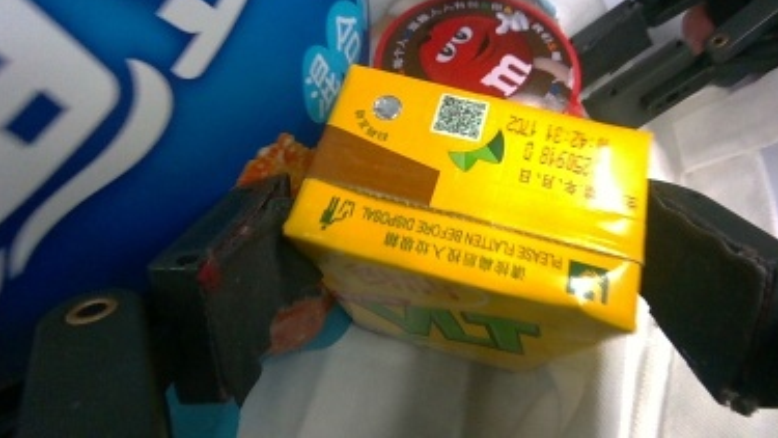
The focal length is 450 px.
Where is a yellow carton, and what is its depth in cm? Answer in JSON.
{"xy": [465, 223], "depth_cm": 8.2}
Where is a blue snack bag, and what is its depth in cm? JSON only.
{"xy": [171, 48], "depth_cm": 6.6}
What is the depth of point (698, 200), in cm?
8.3
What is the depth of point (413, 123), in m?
0.090
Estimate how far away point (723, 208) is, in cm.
8.0
